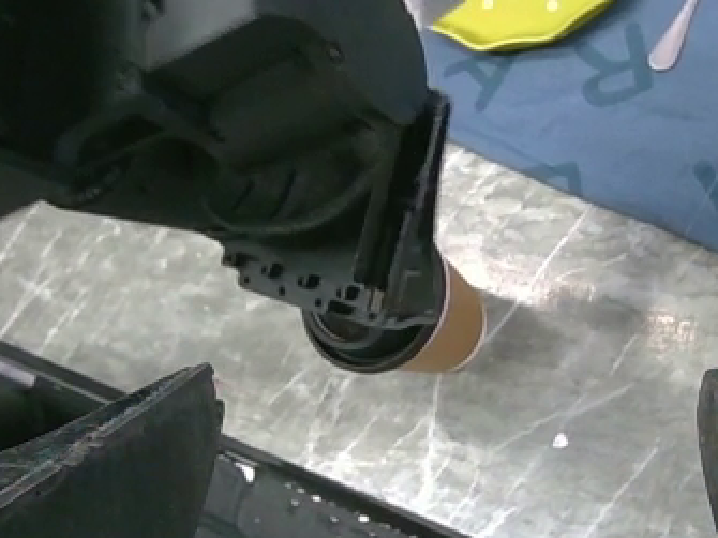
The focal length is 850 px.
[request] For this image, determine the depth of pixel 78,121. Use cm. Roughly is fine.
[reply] Its depth is about 24 centimeters.
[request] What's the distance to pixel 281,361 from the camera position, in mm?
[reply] Looks like 611 millimeters.
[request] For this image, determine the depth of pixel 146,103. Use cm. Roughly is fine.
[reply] Depth: 23 centimeters.
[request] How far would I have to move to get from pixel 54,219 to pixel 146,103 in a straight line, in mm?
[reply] I get 581 millimeters.
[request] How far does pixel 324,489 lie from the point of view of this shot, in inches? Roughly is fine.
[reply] Approximately 22 inches.
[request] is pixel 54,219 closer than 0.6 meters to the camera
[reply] No.
